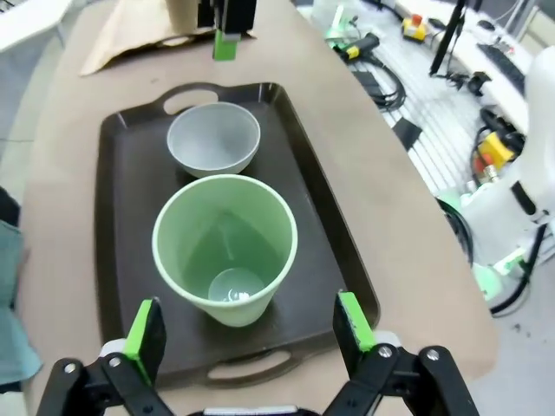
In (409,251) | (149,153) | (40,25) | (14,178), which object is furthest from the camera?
(14,178)

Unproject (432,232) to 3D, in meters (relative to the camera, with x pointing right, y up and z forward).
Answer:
(0.216, -0.024, 0.384)

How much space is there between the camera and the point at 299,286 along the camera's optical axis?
339 mm

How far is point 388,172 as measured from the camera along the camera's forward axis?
1.404 ft

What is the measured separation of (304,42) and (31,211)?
597mm

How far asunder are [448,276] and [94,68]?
0.723 metres

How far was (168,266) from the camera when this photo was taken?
0.190 m

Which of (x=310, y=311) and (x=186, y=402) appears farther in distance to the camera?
(x=310, y=311)

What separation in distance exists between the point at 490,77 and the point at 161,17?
3.129ft

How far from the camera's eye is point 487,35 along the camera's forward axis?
915 mm

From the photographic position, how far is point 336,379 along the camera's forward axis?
0.958 ft

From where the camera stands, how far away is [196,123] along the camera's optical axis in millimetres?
395

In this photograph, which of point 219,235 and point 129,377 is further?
point 219,235

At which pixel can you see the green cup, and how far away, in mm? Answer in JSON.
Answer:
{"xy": [226, 247], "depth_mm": 289}

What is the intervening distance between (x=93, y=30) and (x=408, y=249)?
86.2 centimetres

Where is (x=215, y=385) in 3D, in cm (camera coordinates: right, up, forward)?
(-5.6, -17.1, 28.1)

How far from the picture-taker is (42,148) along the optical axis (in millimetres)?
427

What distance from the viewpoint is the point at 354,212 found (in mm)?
393
